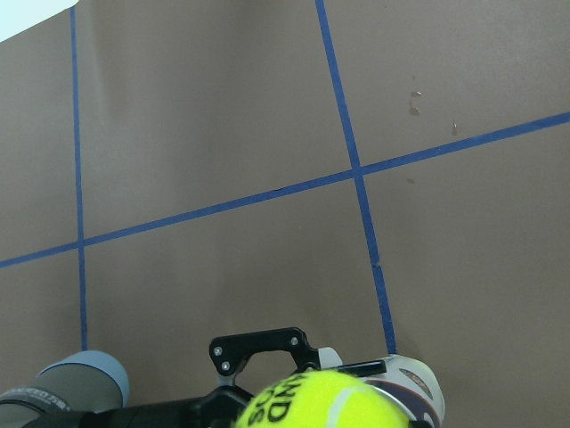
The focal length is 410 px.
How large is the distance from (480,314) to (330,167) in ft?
0.707

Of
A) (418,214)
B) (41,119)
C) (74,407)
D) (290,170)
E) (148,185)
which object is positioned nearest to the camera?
(74,407)

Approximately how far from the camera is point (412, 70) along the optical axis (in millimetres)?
455

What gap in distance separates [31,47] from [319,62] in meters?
0.517

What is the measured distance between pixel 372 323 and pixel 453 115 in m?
0.234

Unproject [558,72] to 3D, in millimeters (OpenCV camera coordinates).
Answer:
(270, -138, 404)

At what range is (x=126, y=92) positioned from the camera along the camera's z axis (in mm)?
599

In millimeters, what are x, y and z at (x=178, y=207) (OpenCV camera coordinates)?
(-139, -7, 535)

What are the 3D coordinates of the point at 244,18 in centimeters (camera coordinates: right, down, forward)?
(-5.4, -25.8, 54.7)

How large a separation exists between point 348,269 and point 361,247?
0.028 metres

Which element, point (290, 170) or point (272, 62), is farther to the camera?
point (272, 62)

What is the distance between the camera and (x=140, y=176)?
56.5 centimetres

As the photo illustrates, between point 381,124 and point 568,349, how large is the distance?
0.919 ft

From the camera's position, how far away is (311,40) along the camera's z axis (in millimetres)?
506

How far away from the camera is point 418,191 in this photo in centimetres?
43.2

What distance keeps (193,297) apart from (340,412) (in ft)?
1.261

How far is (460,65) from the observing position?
17.25 inches

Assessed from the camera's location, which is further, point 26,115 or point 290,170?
point 26,115

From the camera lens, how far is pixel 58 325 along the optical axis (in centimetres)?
57.4

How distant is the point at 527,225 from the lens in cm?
39.2

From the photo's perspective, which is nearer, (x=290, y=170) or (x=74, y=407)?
(x=74, y=407)

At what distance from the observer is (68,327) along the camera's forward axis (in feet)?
1.862

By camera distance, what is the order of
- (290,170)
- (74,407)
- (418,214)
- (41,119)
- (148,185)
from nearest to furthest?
(74,407)
(418,214)
(290,170)
(148,185)
(41,119)
